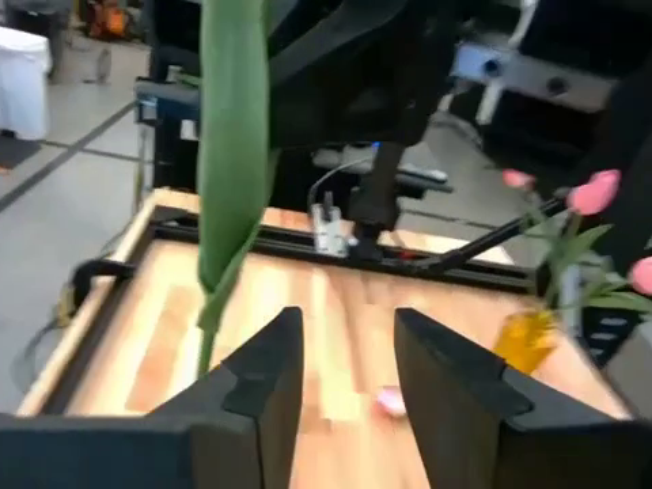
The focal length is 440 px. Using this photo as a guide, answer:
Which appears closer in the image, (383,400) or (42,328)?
(383,400)

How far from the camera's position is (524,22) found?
0.140m

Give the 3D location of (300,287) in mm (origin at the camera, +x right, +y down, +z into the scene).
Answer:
(-41, 69, 710)

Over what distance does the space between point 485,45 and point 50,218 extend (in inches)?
97.24

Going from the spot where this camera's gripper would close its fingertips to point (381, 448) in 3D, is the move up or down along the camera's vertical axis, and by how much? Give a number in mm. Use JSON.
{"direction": "down", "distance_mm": 208}

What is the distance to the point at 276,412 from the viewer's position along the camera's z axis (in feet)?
0.223

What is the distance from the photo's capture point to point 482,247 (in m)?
0.789

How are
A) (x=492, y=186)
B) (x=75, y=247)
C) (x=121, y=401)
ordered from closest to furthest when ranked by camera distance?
1. (x=121, y=401)
2. (x=75, y=247)
3. (x=492, y=186)

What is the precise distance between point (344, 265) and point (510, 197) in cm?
344.4

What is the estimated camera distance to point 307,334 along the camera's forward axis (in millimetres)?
619

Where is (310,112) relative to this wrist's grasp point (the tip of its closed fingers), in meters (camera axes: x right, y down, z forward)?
(-0.011, -0.057, 0.014)

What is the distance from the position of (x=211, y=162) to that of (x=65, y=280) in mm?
2021

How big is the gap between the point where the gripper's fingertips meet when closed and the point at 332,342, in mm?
521

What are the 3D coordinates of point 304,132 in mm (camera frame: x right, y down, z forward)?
(-6, -32, 127)

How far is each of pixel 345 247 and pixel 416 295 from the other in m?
0.150

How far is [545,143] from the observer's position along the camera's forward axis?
6.17 inches

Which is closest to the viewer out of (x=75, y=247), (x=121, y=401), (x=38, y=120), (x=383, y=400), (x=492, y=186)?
(x=121, y=401)

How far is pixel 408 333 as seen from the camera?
92 mm

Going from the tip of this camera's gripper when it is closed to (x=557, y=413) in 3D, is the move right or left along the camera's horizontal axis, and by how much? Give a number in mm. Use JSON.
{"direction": "right", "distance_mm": 25}

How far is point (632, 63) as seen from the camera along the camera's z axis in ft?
0.448

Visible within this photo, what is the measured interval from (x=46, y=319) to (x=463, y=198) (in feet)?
9.762

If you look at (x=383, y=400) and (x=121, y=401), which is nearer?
(x=121, y=401)

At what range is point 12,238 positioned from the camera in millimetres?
1954

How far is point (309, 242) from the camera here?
807mm

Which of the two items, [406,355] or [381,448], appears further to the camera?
[381,448]

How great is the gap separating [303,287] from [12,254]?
5.801 feet

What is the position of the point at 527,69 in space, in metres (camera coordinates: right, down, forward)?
(0.066, -0.057, 0.145)
